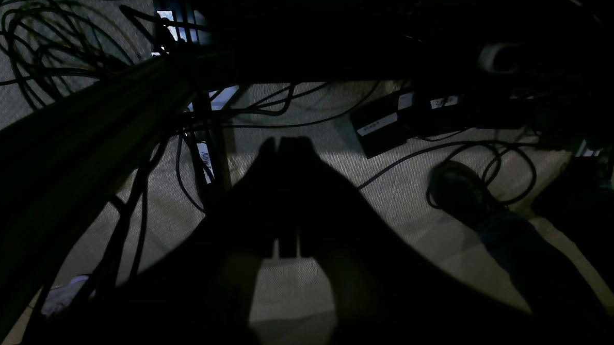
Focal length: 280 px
Between the surface at (88, 3) and the surface at (515, 153), the object deeper in the scene is the surface at (515, 153).
Going straight from the surface at (52, 5) to the surface at (489, 151) covers 0.99 metres.
The surface at (473, 142) sits 0.69 metres from the camera.
From where the picture was taken, the surface at (52, 5) is about 0.52 metres away.
From where the picture was taken, the surface at (489, 151) is about 0.71 metres away.
The surface at (282, 117) appears at a camera distance of 0.66 metres.
The distance from the camera to the surface at (117, 215) is 0.74 metres.
Taking depth into account, the surface at (282, 117) and the surface at (515, 153) are 0.59 metres apart.
